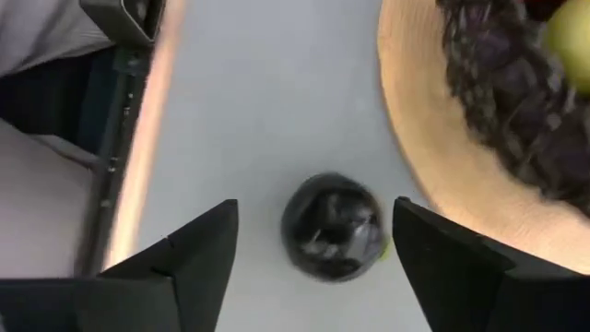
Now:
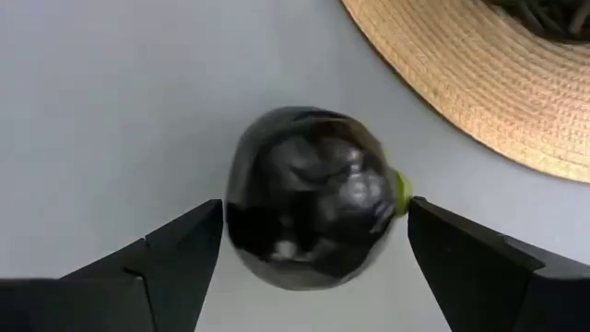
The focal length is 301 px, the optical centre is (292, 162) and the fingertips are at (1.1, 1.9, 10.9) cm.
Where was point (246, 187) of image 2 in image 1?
[301, 216]
